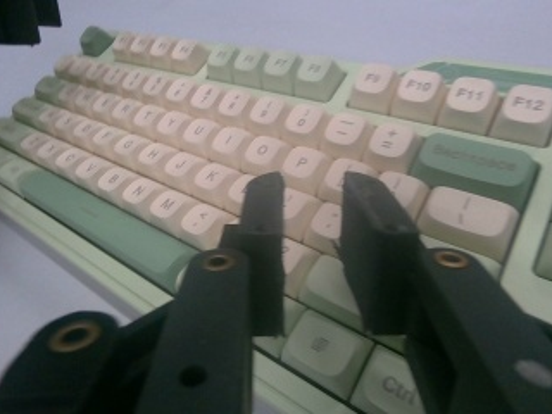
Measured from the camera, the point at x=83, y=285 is 7 in away.
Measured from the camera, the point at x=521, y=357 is 2 in away.
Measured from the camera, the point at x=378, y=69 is 6 in away.
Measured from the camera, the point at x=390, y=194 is 4 in away.
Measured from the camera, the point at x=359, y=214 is 3 in away.
